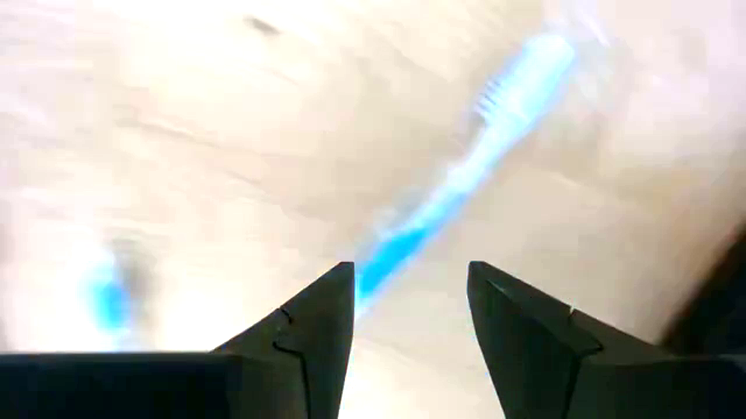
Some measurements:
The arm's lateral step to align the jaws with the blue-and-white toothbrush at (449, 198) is 0.018 m to the right.
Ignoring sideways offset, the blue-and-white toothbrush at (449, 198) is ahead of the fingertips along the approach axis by 0.042 m.
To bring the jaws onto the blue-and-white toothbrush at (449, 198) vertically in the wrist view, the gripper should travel 0.009 m up.
